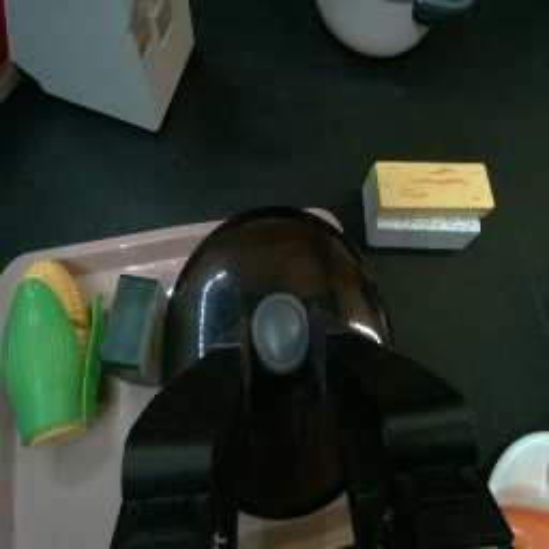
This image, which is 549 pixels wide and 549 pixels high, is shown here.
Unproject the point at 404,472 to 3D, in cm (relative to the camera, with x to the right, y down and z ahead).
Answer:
(2.7, 3.1, 7.1)

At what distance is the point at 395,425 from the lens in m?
0.072

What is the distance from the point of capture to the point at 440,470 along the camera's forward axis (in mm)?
71

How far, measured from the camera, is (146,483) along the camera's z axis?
0.069 meters

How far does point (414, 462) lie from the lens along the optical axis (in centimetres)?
7.1

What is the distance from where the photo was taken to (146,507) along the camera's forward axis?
0.226ft

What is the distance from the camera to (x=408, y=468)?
0.232 feet

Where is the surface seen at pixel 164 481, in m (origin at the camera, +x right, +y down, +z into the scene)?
(-0.023, 0.032, 0.069)

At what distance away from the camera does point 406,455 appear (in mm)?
71

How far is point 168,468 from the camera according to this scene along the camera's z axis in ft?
0.227

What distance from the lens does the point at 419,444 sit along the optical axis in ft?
0.232
